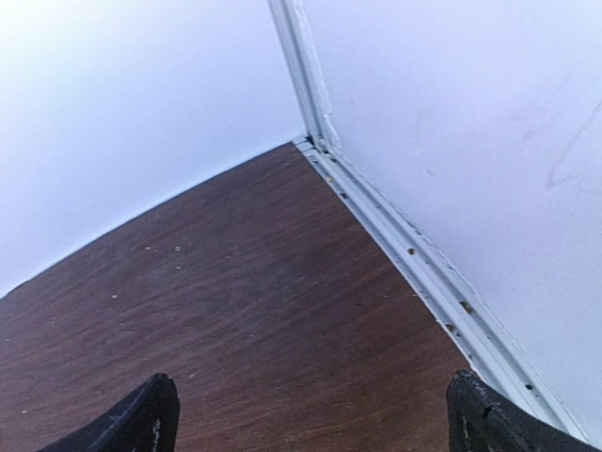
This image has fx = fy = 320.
Depth comparison of the surface at [307, 278] and the surface at [201, 252]: the farther is the surface at [201, 252].
Between the surface at [199, 224] and the surface at [201, 252], the distance is 6 cm.
In camera coordinates, the surface at [316, 300] has a depth of 30 cm.
